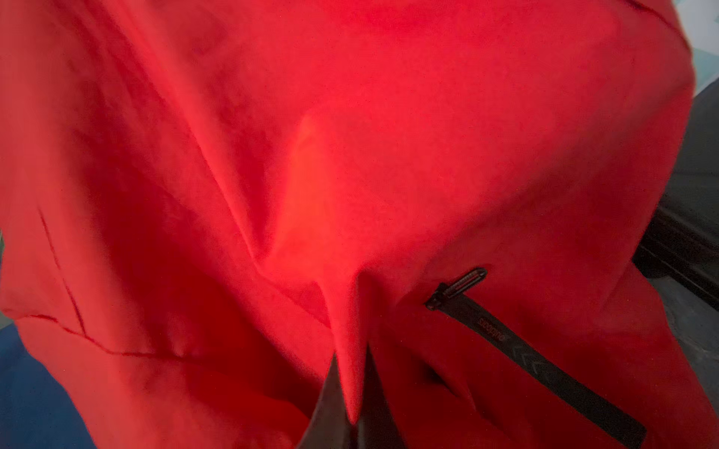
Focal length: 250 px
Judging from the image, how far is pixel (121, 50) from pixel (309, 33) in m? Approx. 0.080 meters
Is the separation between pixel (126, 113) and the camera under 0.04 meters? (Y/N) N
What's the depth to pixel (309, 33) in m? Approx. 0.104 meters
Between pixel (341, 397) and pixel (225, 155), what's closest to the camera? Pixel (341, 397)
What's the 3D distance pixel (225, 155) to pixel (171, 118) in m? Approx. 0.032 meters
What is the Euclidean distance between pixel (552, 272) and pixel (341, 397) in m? Approx. 0.149 meters
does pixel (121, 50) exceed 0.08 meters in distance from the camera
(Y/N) Y
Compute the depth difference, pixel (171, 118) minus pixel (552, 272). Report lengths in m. Approx. -0.043 meters
